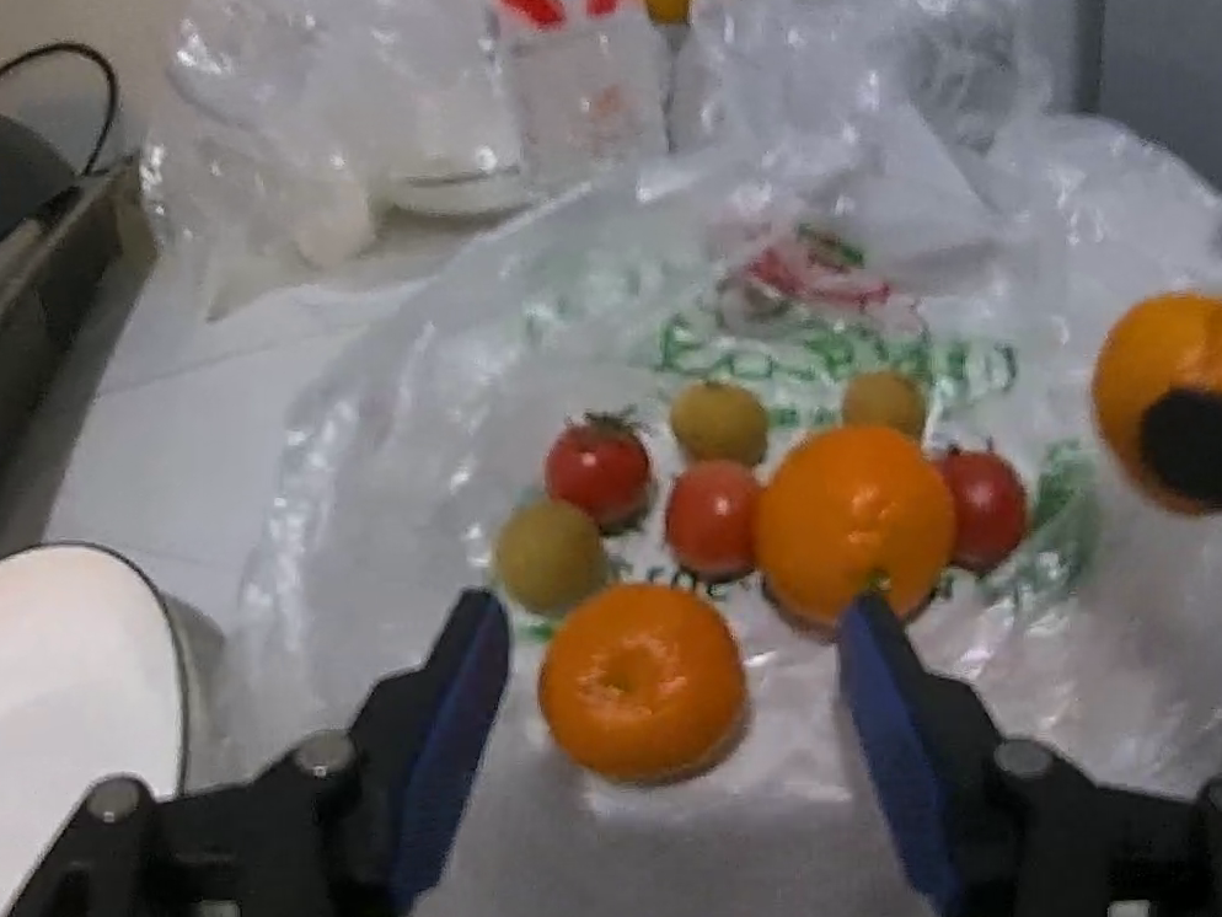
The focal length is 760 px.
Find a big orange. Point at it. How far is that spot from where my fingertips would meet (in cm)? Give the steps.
Where the fingertips would meet: at (667, 619), depth ≈ 13.1 cm
Big orange: at (856, 514), depth ≈ 14.7 cm
Ahead = object depth - fingertip depth = 14.7 - 13.1 = 1.6 cm
Right of the fingertips ≈ 3.8 cm
Down from the fingertips ≈ -1.7 cm
Total distance = √(ahead² + right² + down²) = √(1.6² + 3.8² + (-1.7)²) = 4.5 cm
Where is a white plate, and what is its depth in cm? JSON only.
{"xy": [43, 681], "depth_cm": 16.1}
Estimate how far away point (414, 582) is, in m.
0.156
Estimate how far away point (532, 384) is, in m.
0.211
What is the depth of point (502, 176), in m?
0.343
